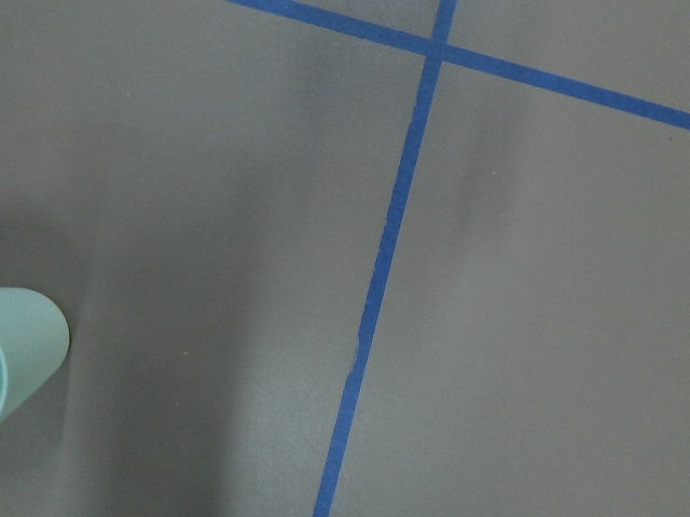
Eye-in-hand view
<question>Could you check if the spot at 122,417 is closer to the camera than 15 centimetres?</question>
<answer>No</answer>
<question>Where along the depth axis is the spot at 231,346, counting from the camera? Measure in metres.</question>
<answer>0.305 metres</answer>
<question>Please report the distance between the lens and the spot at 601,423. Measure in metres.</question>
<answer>0.328 metres</answer>
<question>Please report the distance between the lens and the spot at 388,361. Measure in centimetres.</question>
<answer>31.4 centimetres</answer>
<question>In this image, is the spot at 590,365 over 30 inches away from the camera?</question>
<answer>No</answer>
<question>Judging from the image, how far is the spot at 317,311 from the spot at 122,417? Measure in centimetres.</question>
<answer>13.5 centimetres</answer>
